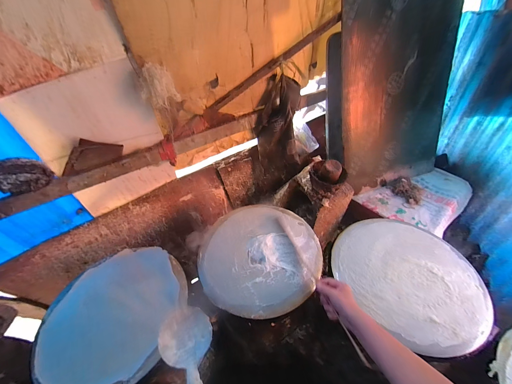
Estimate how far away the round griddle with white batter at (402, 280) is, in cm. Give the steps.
Opposite edges: (348, 227), (484, 344)
Actual span ≈ 50.7 cm
Span in the image = √((484 − 348)² + (344 − 227)²) = 179 px
Focal length ≈ 220 px
Distance from the camera = focal length × actual span ÷ span in the image = 220 × 50.7 ÷ 179 = 62.3 cm
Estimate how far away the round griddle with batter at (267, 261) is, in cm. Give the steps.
Opposite edges: (196, 262), (323, 261)
Actual span ≈ 39.3 cm
Span in the image = √((323 − 196)² + (262 − 261)²) = 127 px
Distance from the camera = focal length × actual span ÷ span in the image = 220 × 39.3 ÷ 127 = 68.1 cm
